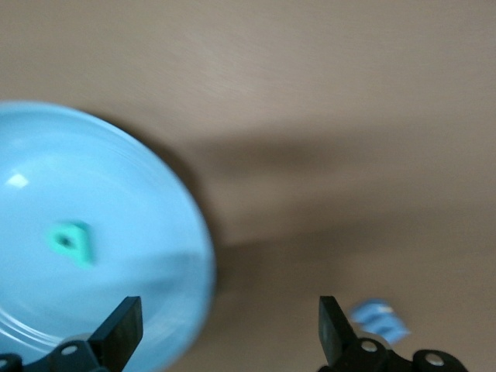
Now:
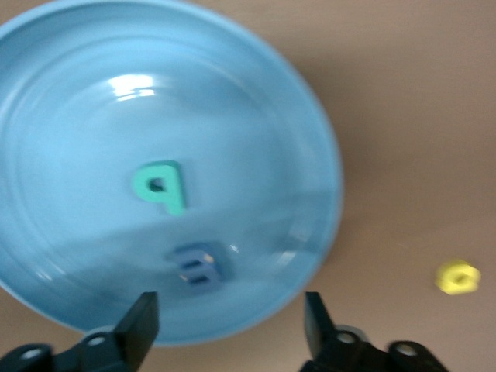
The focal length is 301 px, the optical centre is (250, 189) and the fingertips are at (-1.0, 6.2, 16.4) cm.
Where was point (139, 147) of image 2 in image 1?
[52, 209]
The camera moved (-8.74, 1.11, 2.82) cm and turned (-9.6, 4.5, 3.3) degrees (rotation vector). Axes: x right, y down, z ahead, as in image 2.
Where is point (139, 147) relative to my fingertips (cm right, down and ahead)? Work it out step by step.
Match in image 1: (52, 209)
Lens distortion: small
Without the rotation = (52, 209) rotated by (9.6, -4.5, -3.3) degrees = (16, 171)
Disparity in x = 16 − 139 = -123 px
Pixels from centre = 16 − 250 = -234 px
Depth = (focal length × move right − pixels from centre × move ahead) ÷ disparity = (301 × (-8.74) − (-234) × 2.82) ÷ (-123) = (-2630.74 − (-659.88)) ÷ (-123) = -1970.86 ÷ (-123) = 16.0 cm
Right of the camera = (x − centre x) × depth ÷ focal length = (139 − 250) × 16.0 ÷ 301 = -5.9 cm
Down from the camera = (y − centre y) × depth ÷ focal length = (147 − 189) × 16.0 ÷ 301 = -2.2 cm
From the fingertips = (right, down, depth) − fingertips = (-5.9, -2.2, 16.0) − (-1.0, 6.2, 16.4) = (-4.9, -8.4, -0.4) cm
Between the fingers? no
